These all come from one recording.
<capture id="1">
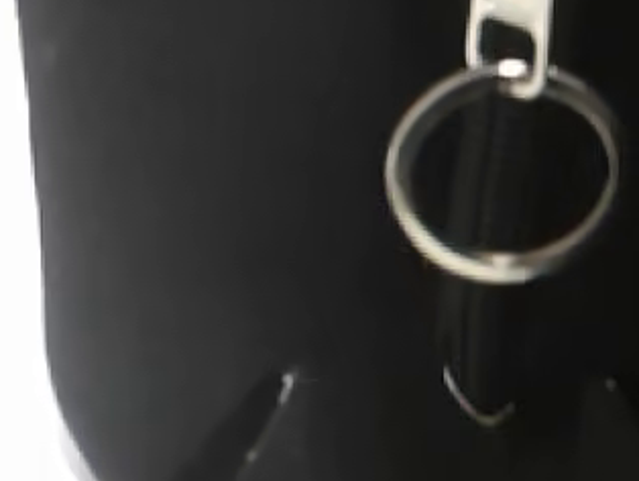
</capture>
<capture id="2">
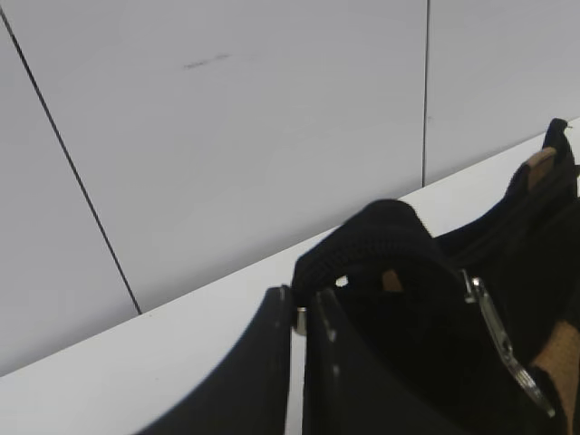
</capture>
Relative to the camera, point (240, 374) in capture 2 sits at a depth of 3.0 in.
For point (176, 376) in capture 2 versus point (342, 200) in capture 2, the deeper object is point (342, 200) in capture 2.
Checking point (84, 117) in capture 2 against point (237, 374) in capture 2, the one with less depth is point (237, 374) in capture 2.
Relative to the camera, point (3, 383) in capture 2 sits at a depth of 16.2 in.
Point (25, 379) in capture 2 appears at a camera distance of 16.2 in.
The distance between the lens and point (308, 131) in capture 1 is 4.3 in.
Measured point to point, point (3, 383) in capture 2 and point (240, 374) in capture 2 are 17.4 in apart.
